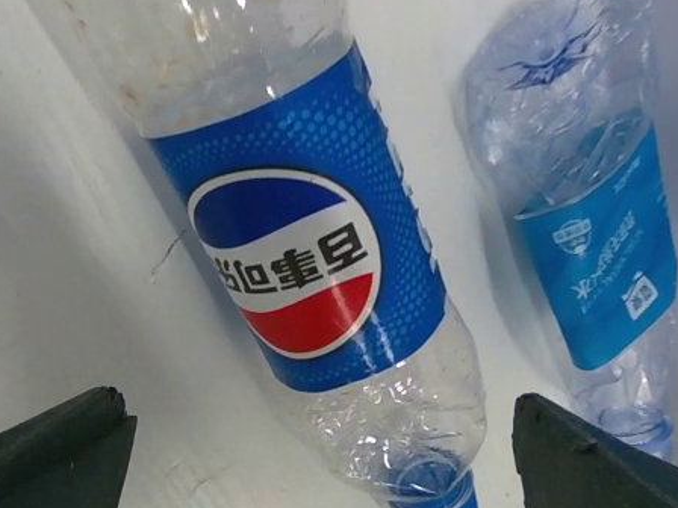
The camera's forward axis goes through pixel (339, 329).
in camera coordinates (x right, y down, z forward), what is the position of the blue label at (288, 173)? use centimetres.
(-1.1, -3.4, 14.3)
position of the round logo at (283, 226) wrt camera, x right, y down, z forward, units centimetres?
(-1.3, -2.3, 14.9)
